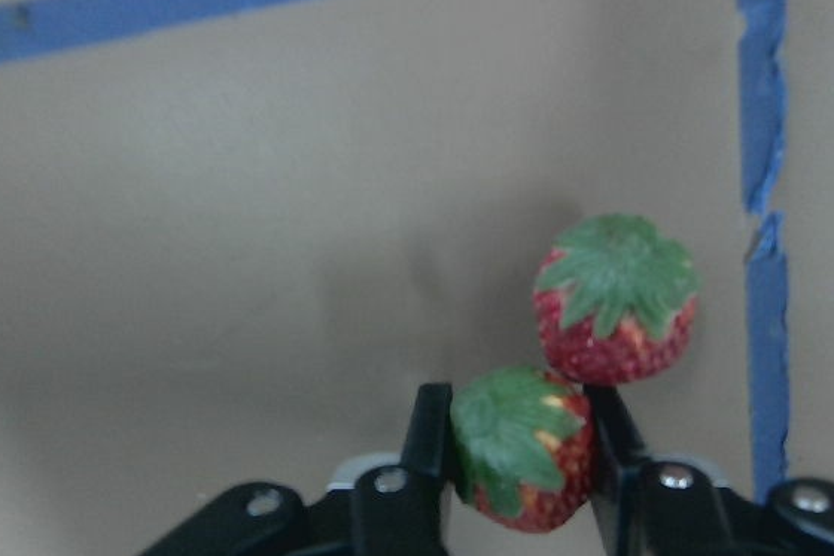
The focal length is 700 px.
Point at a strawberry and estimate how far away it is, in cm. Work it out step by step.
Position in the image: (615, 285)
Opposite edges: (615, 215), (615, 383)
Size in the image = 383 − 215 = 168 px
True size ≈ 3.1 cm
Distance = focal length × true size / size in the image = 700 × 3.1 / 168 = 12.9 cm
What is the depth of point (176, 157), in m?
0.137
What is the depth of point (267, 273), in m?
0.146
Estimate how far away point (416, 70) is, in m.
0.135
